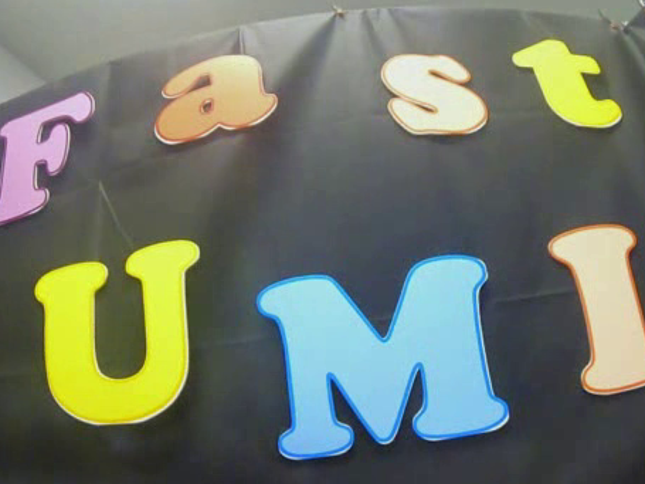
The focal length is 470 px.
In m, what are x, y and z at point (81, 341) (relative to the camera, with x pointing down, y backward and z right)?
(0.161, -0.634, -0.386)

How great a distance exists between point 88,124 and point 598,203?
3.025 feet

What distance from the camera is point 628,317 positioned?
56.9cm

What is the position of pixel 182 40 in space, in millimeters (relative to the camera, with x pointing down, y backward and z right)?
(-507, -854, -282)

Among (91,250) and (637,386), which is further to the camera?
(91,250)

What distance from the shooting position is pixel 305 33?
0.827 m

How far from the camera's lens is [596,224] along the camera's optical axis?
0.633 meters

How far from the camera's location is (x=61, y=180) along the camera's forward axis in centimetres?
74.3

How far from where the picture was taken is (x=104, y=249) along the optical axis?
0.687m

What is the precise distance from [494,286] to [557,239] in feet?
0.449

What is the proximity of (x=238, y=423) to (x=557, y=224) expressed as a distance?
58.8 centimetres

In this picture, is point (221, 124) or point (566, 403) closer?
point (566, 403)

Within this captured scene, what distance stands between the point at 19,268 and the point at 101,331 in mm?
231

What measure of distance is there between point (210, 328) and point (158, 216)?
0.228m

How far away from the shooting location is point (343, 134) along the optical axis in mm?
725

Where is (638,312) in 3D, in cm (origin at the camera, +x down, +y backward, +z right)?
(8.9, -56.9, 48.6)

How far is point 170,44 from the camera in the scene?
85.1cm

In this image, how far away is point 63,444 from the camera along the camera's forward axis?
1.895ft

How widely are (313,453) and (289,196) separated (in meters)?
0.429

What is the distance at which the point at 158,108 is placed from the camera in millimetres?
784
